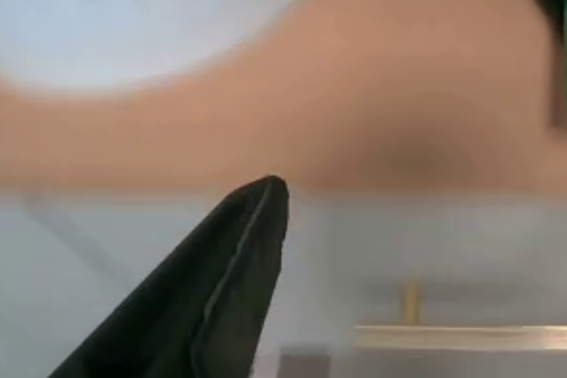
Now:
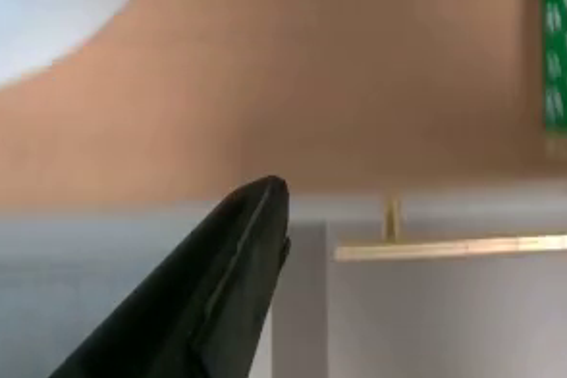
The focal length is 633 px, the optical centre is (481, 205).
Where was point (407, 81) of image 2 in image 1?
[461, 110]
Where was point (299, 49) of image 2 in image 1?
[380, 87]
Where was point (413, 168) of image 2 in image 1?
[461, 169]
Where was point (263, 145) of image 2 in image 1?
[343, 148]
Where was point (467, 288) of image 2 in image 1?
out of view
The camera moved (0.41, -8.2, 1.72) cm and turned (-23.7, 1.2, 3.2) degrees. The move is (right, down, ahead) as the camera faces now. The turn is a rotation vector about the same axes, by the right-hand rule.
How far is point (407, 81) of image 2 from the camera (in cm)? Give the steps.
Same point in image 1: (461, 110)
Lens distortion: small
Corrected for the turn = (461, 110) rotated by (23.7, -1.2, -3.2) degrees = (429, -192)
Shift in y = -192 − 81 = -273 px
Pixels from centre = -192 − 205 = -397 px
Depth = (focal length × move down − pixels from centre × move ahead) / shift = (633 × (-8.2) − (-397) × 1.72) / (-273) = (-5190.6 − (-682.84)) / (-273) = -4507.76 / (-273) = 16.5 cm
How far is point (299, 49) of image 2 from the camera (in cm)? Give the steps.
Same point in image 1: (380, 87)
Lens distortion: small
Corrected for the turn = (380, 87) rotated by (23.7, -1.2, -3.2) degrees = (330, -219)
Shift in y = -219 − 49 = -268 px
Pixels from centre = -219 − 205 = -424 px
Depth = (focal length × move down − pixels from centre × move ahead) / shift = (633 × (-8.2) − (-424) × 1.72) / (-268) = (-5190.6 − (-729.28)) / (-268) = -4461.32 / (-268) = 16.6 cm
